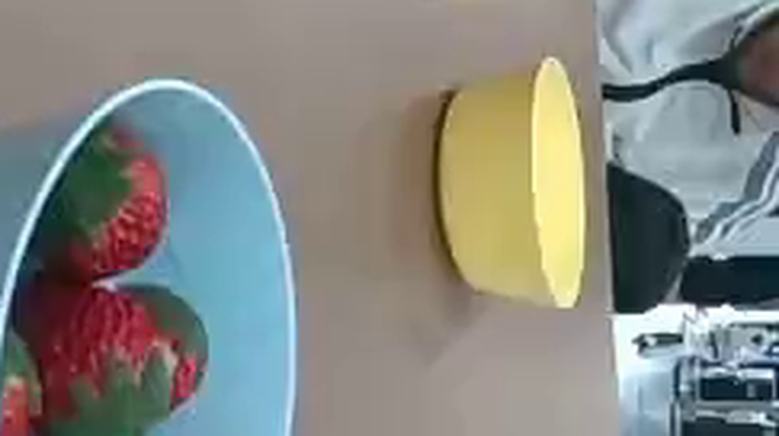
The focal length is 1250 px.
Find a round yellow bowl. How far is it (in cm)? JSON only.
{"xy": [511, 187], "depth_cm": 53.6}
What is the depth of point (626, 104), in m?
1.406
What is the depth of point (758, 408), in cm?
574.3
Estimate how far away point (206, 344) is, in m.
0.279
